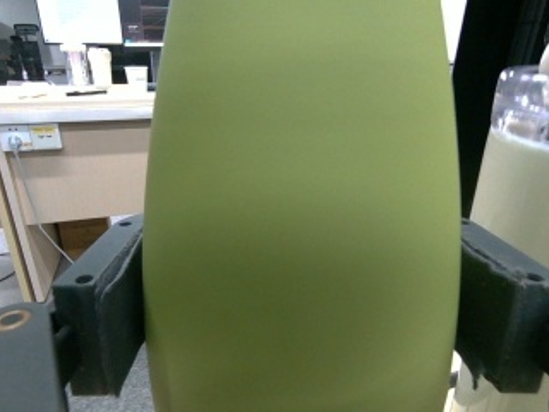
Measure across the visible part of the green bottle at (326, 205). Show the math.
Real span: about 5.4 cm
Edge pixels: (144, 205), (458, 205)
Span in the image = 458 - 144 = 314 px
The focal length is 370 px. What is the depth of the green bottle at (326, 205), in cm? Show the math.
Distance = focal length * real span / span in the image = 370 * 5.4 / 314 = 6.4 cm
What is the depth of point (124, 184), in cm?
132.8
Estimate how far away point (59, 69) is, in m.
3.642
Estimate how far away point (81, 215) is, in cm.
133.7
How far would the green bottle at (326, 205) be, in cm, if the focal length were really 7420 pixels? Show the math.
Distance = focal length * real span / span in the image = 7420 * 5.4 / 314 = 127.6 cm
